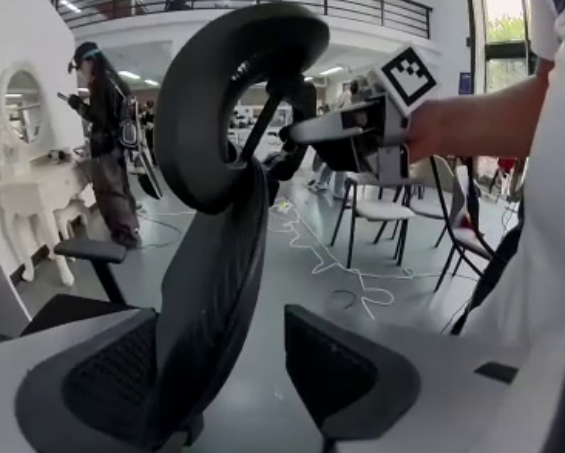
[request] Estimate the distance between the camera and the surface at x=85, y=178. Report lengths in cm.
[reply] 132 centimetres
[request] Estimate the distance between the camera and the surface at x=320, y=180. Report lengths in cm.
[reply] 310 centimetres
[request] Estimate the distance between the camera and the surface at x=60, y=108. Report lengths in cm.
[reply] 130 centimetres
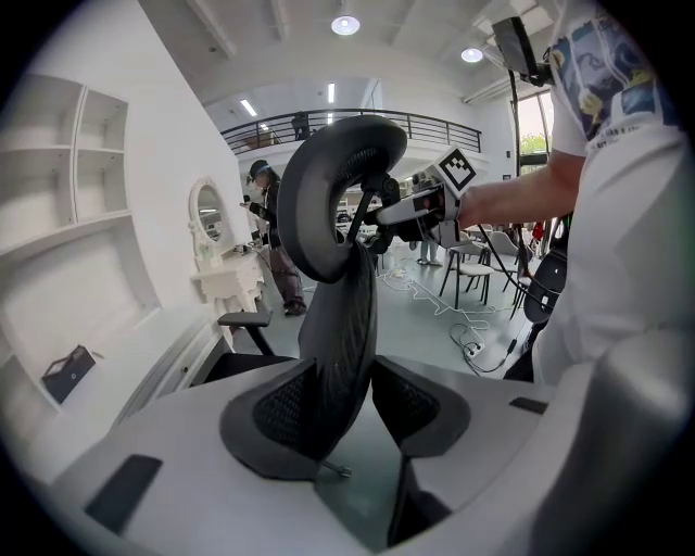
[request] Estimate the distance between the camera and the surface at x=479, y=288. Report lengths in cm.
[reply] 187 centimetres
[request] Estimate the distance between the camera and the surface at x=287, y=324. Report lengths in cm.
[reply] 163 centimetres
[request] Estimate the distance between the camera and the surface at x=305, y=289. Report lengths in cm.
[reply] 235 centimetres
